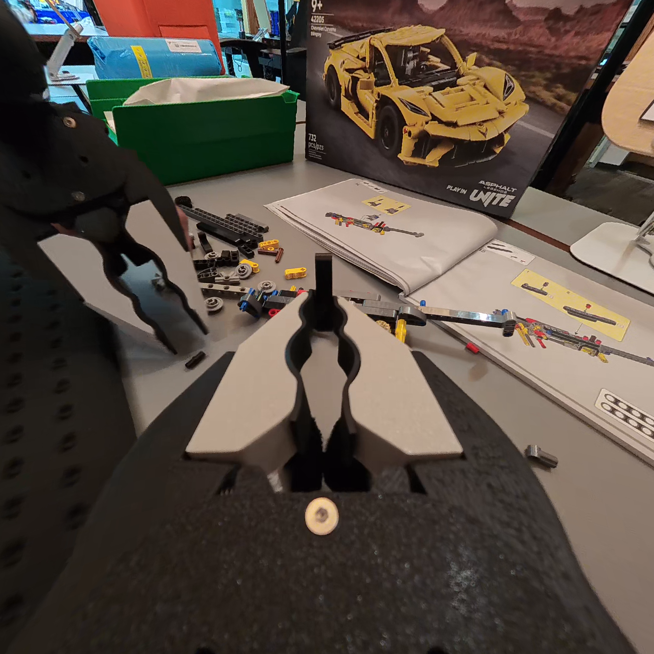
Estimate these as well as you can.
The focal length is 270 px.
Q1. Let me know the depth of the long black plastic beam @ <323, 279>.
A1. Approximately 129 millimeters.

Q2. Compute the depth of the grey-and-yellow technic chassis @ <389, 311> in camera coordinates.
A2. Approximately 235 millimeters.

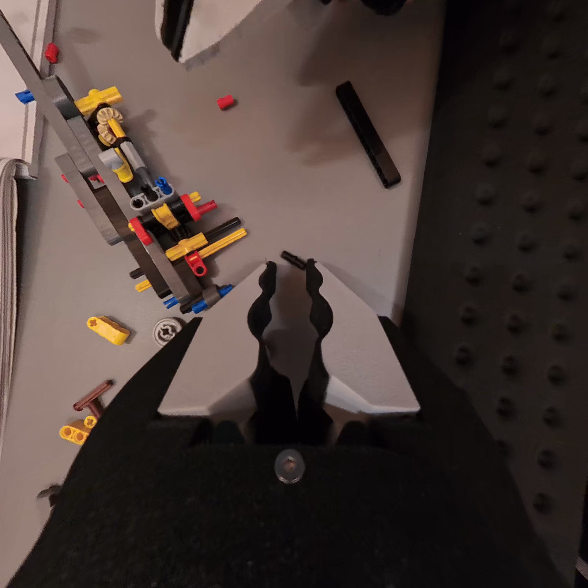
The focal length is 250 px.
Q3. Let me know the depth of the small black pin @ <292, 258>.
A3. Approximately 149 millimeters.

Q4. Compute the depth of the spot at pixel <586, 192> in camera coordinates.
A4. Approximately 130 millimeters.

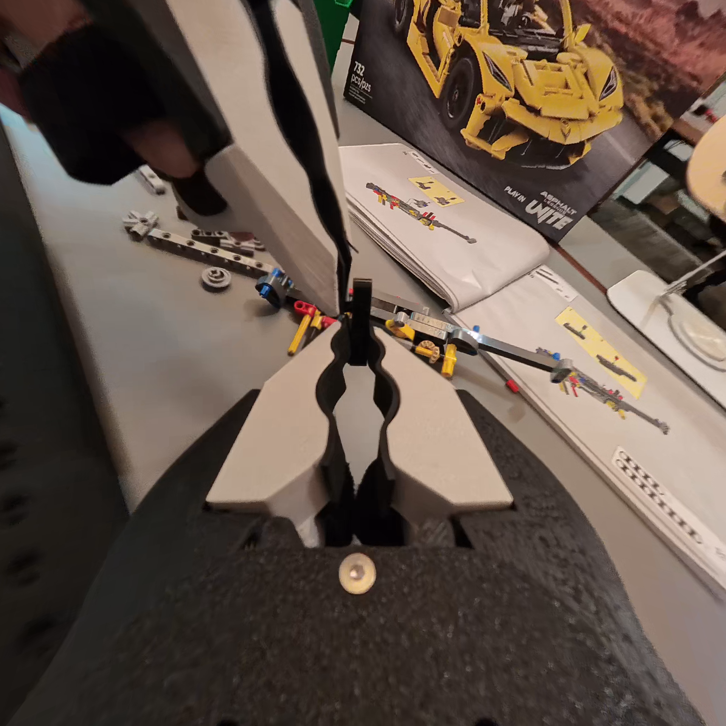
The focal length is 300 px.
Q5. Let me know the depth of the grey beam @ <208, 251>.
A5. Approximately 216 millimeters.

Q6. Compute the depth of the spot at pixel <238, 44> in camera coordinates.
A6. Approximately 80 millimeters.

